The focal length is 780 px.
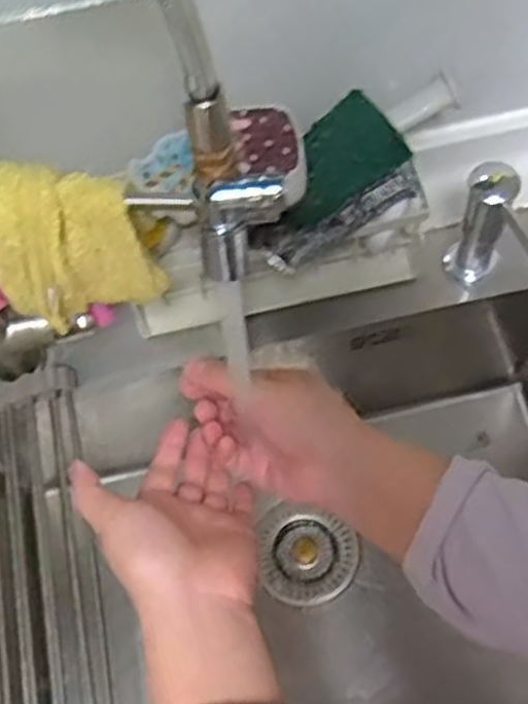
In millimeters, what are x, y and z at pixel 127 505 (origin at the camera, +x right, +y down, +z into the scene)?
(-73, 82, 416)

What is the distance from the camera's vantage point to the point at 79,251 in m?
0.47

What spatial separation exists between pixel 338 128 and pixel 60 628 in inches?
16.31

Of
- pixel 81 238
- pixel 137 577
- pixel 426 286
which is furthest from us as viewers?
pixel 426 286

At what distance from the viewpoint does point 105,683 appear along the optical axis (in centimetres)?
54.4

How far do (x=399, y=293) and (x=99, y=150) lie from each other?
265 millimetres

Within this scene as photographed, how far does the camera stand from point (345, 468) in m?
0.43

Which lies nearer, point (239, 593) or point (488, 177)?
point (239, 593)

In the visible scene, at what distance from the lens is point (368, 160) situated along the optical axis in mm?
560

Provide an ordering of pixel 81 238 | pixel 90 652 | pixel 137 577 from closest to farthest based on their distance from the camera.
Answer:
1. pixel 137 577
2. pixel 81 238
3. pixel 90 652

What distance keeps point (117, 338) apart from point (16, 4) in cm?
25.3

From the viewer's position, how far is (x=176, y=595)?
381 millimetres

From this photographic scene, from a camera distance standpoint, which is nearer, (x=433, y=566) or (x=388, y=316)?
(x=433, y=566)

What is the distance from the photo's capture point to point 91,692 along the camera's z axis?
542 millimetres

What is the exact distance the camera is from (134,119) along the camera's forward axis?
1.929 ft

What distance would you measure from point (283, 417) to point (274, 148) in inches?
8.27

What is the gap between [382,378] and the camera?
0.88 meters

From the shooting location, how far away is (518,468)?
2.690 feet

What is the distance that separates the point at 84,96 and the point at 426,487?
36.7cm

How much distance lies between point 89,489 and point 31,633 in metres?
0.19

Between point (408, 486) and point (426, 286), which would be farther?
point (426, 286)

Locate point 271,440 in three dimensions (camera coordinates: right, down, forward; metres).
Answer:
(0.004, 0.052, 0.459)

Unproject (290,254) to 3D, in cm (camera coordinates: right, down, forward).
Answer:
(1.9, -6.7, 55.5)
